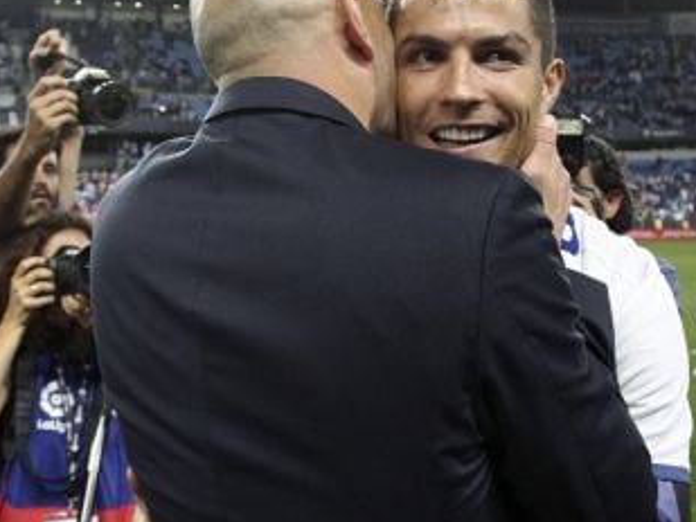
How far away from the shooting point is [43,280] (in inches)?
102

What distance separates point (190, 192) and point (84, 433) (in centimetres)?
159

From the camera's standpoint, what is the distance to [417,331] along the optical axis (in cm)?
111

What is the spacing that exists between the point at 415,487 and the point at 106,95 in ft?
6.32

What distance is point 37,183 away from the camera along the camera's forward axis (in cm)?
331

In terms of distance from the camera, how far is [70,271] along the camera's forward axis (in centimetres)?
251

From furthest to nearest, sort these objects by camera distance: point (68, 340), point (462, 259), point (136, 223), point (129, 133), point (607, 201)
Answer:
1. point (129, 133)
2. point (607, 201)
3. point (68, 340)
4. point (136, 223)
5. point (462, 259)

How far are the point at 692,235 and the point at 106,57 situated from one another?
90.1ft

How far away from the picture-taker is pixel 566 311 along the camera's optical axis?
114 cm

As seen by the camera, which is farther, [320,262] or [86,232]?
[86,232]

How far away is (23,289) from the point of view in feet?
8.39

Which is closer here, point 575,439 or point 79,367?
point 575,439

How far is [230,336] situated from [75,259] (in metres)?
1.44

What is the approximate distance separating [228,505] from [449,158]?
542mm

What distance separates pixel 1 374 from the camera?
258 centimetres

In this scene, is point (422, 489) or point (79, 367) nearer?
point (422, 489)

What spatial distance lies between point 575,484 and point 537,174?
0.67 metres

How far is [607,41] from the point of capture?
186 feet

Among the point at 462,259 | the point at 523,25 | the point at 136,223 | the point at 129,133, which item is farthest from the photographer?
the point at 129,133

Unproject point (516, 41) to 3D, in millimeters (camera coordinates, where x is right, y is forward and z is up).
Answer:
(323, 1856, 420)

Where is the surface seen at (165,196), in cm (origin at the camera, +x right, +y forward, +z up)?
(-25, 128, 9)

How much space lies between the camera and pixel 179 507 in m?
1.34

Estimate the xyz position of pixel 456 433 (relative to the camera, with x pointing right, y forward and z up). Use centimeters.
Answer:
(13, 115, -21)
